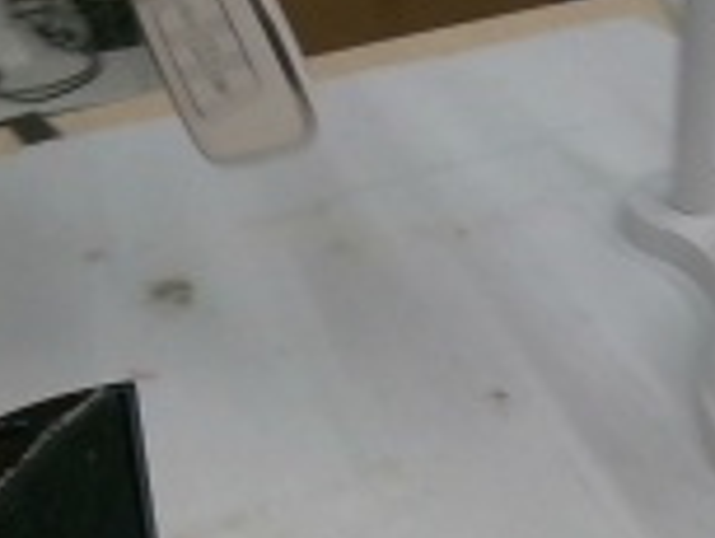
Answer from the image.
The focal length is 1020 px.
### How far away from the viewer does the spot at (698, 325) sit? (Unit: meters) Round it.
About 0.38 meters from the camera.

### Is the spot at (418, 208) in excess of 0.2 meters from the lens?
Yes

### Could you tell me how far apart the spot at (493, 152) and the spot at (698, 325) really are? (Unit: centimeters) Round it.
Close to 18 centimeters.

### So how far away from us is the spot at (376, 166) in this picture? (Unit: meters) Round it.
Estimated at 0.53 meters.

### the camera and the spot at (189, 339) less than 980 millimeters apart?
Yes

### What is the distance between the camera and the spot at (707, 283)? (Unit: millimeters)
The camera is 398 millimeters from the spot at (707, 283).

